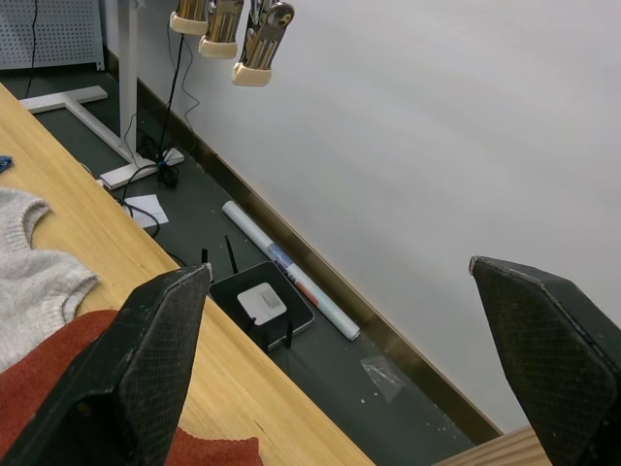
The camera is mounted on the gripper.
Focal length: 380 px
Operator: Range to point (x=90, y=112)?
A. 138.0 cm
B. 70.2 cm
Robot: A.
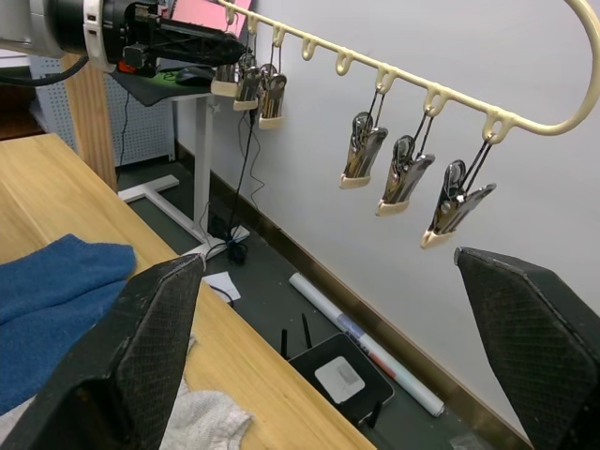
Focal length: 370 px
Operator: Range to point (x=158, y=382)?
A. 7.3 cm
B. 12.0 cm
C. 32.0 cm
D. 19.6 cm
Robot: A.
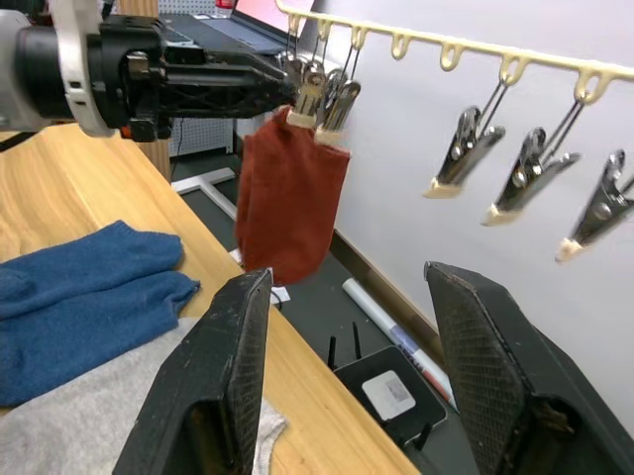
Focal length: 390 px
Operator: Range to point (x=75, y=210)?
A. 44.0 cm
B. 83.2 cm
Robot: A.
